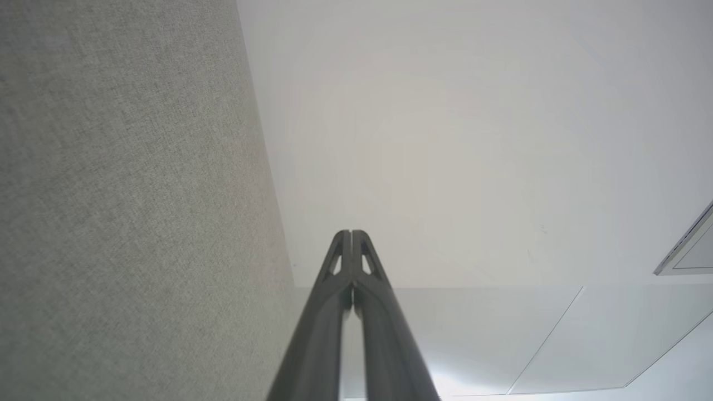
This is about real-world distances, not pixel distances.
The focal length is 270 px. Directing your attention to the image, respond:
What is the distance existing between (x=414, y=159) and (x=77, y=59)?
20.27 inches

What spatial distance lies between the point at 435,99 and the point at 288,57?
0.282 meters

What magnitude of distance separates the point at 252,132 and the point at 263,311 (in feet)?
0.779

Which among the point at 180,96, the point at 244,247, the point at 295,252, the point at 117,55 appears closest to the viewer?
the point at 117,55

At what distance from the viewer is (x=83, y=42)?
0.125 m

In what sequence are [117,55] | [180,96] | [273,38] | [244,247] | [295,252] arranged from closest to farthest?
1. [117,55]
2. [180,96]
3. [244,247]
4. [273,38]
5. [295,252]

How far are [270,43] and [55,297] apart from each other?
0.497 meters

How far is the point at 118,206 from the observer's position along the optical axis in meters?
0.148

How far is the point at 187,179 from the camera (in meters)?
0.206

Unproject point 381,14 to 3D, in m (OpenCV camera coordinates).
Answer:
(0.042, -0.335, 0.452)

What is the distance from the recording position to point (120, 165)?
0.148 metres

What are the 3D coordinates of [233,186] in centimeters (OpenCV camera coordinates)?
(-12.9, -2.8, 28.2)

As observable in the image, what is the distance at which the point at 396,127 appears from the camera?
0.540m

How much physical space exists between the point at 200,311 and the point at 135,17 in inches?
8.28

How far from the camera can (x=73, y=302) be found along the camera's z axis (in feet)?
0.408

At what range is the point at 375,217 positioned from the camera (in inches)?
25.48

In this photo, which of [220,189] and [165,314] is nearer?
[165,314]

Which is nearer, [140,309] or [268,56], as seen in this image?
[140,309]

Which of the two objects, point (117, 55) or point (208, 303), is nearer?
point (117, 55)

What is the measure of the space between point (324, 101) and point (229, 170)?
31.7 centimetres

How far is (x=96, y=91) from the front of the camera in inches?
5.22

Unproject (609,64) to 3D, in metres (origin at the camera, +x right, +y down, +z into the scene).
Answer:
(0.430, -0.252, 0.439)

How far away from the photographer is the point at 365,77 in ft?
1.649
